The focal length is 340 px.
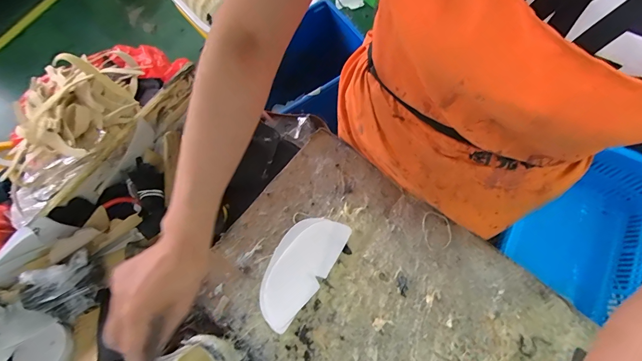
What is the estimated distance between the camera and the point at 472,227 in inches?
19.18

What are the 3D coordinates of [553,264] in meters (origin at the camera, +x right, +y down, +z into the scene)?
(0.768, 0.277, 1.124)

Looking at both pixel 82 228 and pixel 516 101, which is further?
pixel 82 228

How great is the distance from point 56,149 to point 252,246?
0.32 meters

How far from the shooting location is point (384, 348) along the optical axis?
46.0 cm

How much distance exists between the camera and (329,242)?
0.50 m

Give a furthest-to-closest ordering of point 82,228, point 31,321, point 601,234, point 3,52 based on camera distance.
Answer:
point 3,52
point 601,234
point 82,228
point 31,321

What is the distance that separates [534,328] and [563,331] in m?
0.04

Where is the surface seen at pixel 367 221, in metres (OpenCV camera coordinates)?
(0.071, 0.062, 0.516)

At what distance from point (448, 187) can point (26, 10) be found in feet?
7.45

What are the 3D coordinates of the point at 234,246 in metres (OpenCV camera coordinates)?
(-0.129, 0.099, 0.504)

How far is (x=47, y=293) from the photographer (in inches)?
17.24

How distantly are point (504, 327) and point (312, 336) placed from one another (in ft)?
0.87

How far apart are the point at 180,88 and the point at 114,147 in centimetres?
13.5

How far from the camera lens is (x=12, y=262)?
0.45 m

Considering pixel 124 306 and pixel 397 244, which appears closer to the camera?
pixel 124 306

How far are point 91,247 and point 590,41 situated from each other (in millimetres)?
604

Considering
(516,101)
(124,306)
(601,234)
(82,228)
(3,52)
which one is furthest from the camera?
(3,52)

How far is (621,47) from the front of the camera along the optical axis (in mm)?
165

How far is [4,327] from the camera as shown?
16.65 inches

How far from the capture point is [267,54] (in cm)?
33.6

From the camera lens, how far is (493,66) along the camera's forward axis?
0.635 ft

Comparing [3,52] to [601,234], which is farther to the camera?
[3,52]
